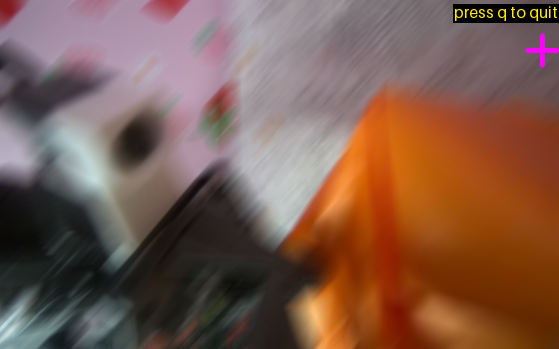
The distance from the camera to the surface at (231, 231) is 11 centimetres.
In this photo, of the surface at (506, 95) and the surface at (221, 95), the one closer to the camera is the surface at (506, 95).
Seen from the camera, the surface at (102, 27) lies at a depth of 44 centimetres.
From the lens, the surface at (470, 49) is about 14 centimetres away.
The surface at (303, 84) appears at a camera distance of 29 centimetres.
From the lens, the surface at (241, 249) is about 10 centimetres away.
